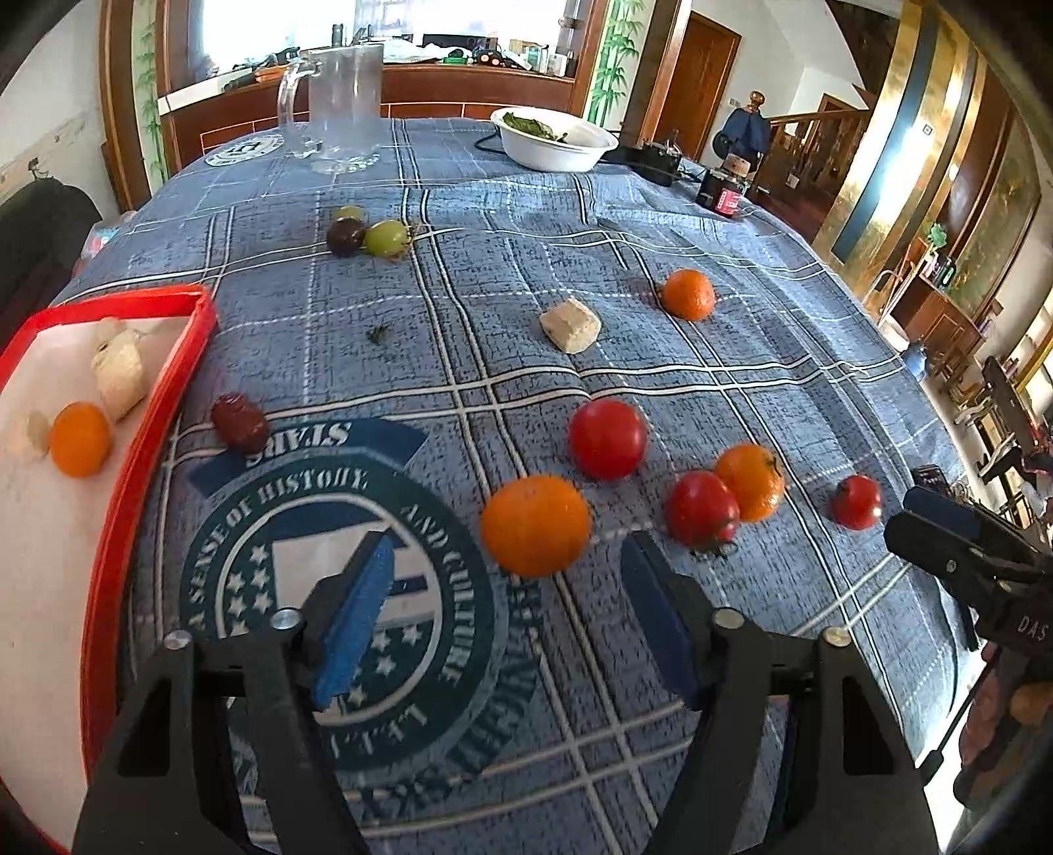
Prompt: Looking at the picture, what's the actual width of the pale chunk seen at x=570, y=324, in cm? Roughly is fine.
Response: 3 cm

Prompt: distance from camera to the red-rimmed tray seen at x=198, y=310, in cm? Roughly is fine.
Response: 15 cm

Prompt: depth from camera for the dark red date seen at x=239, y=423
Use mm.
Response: 139 mm

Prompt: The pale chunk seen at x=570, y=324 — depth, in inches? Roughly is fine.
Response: 8 in

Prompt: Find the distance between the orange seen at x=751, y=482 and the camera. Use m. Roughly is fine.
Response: 0.14 m

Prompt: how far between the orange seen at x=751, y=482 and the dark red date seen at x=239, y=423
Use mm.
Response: 211 mm

